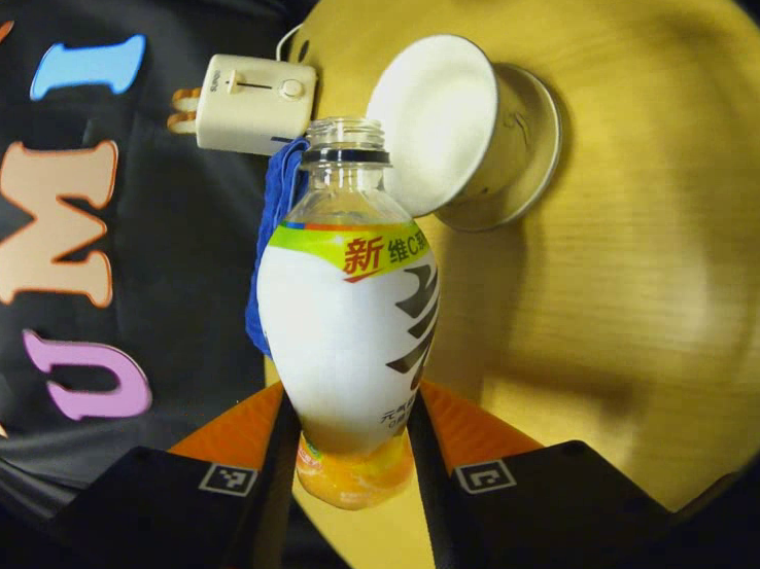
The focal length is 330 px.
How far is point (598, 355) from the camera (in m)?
0.091
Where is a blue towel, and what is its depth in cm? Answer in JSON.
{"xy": [285, 179], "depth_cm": 43.8}
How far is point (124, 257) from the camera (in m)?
0.559
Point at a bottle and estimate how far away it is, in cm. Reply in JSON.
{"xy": [349, 270], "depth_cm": 8.3}
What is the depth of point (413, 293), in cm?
8.7
